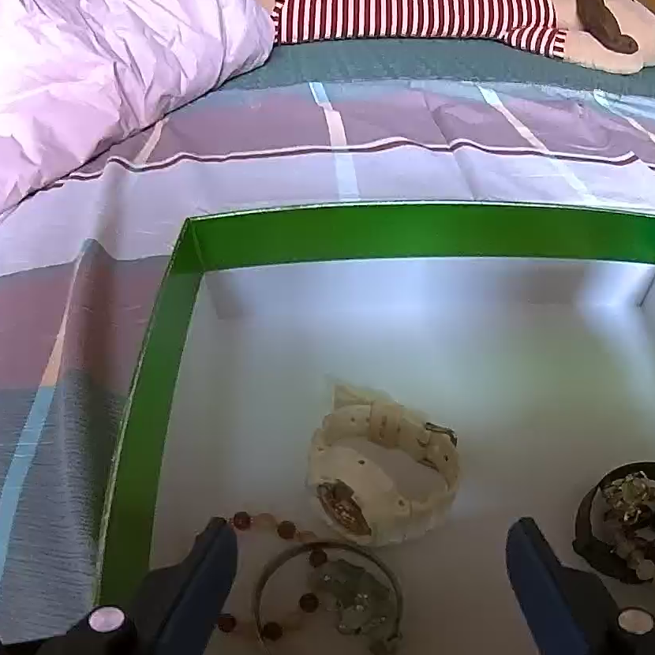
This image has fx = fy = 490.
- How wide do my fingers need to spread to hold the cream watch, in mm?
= 60
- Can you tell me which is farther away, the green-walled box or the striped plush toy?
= striped plush toy
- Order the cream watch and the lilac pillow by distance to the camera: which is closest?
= cream watch
